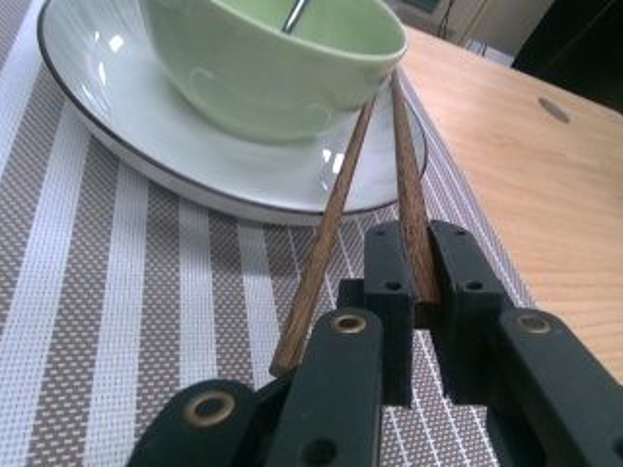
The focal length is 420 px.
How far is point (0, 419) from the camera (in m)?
0.10
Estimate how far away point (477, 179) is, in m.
0.31
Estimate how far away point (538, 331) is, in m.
0.07
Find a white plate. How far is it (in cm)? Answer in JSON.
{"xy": [263, 181], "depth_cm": 19.3}
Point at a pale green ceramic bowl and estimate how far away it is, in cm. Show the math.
Pixel: (273, 82)
Opposite edges: (166, 71), (390, 71)
Size in the image = 390 − 166 = 224 px
True size ≈ 9.4 cm
Distance from the camera = focal length × true size ÷ size in the image = 420 × 9.4 ÷ 224 = 17.6 cm
